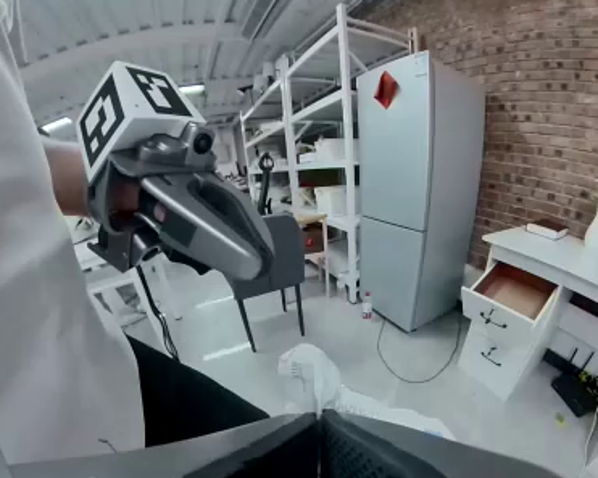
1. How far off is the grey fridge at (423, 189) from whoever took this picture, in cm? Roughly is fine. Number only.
124
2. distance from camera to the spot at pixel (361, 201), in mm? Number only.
1756
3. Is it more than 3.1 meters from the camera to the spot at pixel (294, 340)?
No
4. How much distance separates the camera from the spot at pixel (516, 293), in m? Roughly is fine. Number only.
0.91
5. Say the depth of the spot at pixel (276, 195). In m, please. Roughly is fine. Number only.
3.53
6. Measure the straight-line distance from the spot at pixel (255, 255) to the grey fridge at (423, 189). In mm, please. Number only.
1307
